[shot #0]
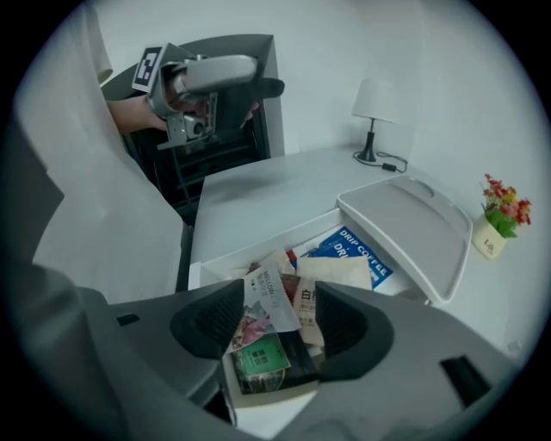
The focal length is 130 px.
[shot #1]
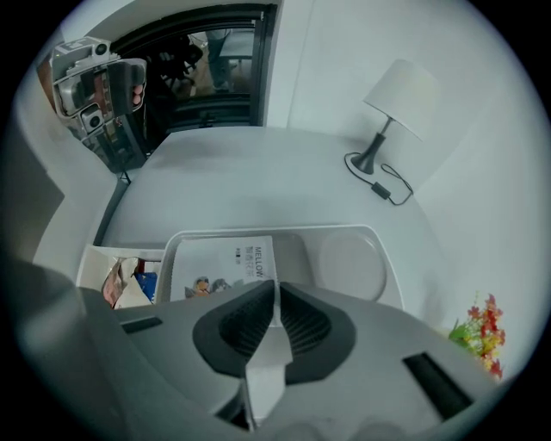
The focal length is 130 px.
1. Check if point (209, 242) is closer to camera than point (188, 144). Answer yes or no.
yes
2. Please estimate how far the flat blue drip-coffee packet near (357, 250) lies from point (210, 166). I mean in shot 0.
I'd say 1436 millimetres.
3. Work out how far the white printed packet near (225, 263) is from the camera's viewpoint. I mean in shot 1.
The white printed packet near (225, 263) sits about 110 millimetres away.
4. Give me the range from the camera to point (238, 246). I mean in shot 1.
I'd estimate 121 millimetres.
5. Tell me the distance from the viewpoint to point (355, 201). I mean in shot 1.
303 millimetres, roughly.
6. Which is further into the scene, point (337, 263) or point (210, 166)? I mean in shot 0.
Point (210, 166) is the farther one.
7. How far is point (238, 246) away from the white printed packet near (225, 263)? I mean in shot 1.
roughly 20 millimetres
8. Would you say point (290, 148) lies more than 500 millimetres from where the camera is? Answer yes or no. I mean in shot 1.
no
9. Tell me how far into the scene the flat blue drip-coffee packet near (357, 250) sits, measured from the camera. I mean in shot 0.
161 millimetres, roughly.
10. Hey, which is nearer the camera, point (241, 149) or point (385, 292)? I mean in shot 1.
The nearer one is point (385, 292).
